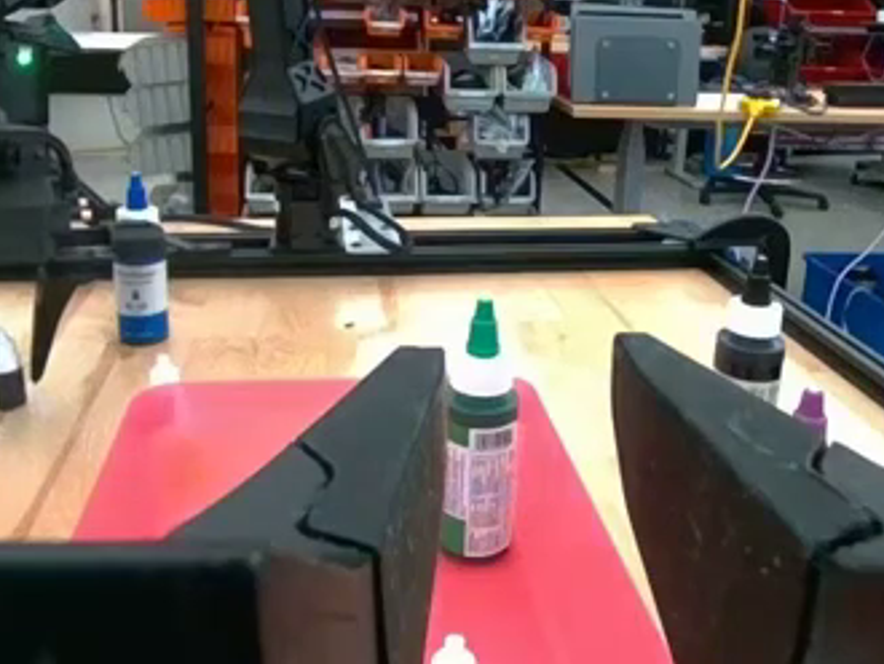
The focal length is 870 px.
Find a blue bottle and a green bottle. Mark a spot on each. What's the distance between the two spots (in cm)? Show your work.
Blue bottle: pixel (137, 279), depth ~ 58.9 cm
Green bottle: pixel (478, 435), depth ~ 37.4 cm
Gap across the image ~ 23.1 cm
Depth gap = 58.9 - 37.4 = 21.5 cm
Straight-line distance = sqrt(gap across the image**2 + depth gap**2) = sqrt(23.1**2 + 21.5**2) = 31.6 cm
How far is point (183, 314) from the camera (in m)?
0.655
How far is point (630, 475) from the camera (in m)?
0.097
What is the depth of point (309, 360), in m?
0.583
